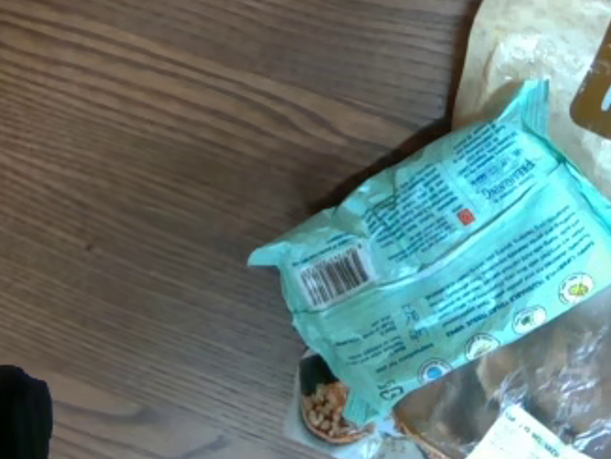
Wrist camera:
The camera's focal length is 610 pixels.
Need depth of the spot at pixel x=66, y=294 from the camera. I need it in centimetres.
29.0cm.
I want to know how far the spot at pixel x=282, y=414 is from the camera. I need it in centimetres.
28.6cm.
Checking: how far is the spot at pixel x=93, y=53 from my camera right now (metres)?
0.264m.
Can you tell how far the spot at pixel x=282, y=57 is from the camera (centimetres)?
25.2cm.
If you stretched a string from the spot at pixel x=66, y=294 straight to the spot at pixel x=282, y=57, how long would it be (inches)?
5.8in.
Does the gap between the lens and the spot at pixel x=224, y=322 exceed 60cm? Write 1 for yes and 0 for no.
0
